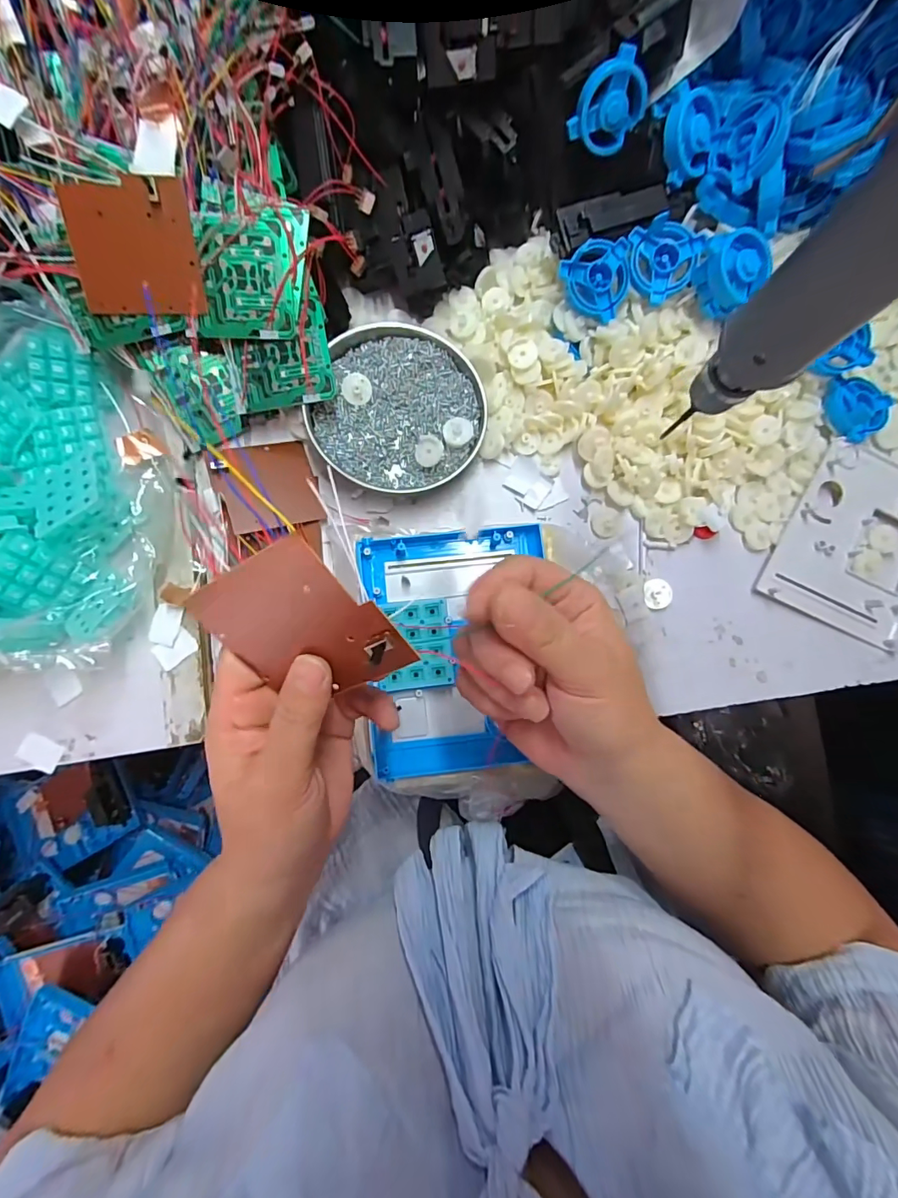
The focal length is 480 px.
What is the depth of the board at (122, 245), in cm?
31.0
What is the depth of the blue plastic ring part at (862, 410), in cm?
39.1
